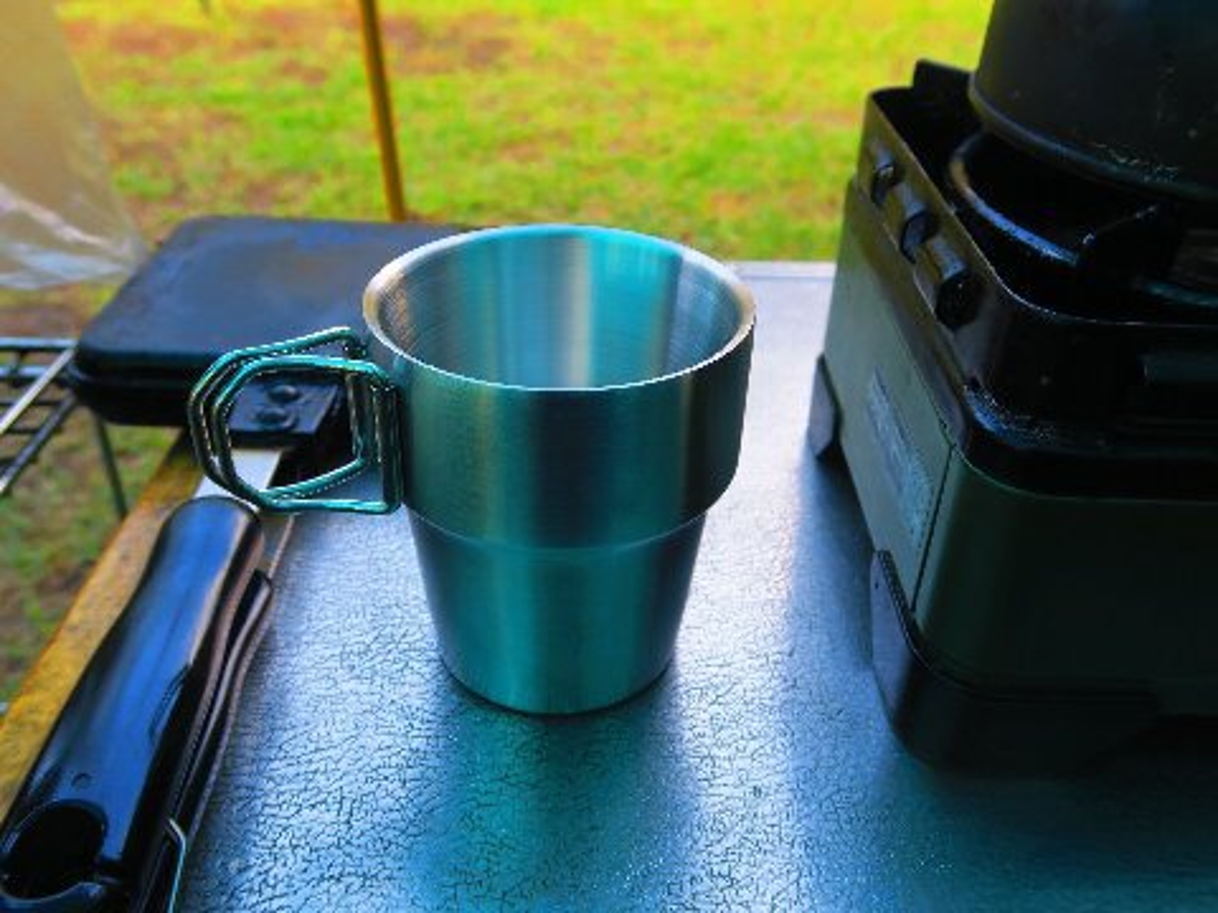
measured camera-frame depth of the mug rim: 390 mm.
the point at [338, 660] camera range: 404 mm.
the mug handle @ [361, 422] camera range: 351 mm.
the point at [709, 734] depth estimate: 386 mm.
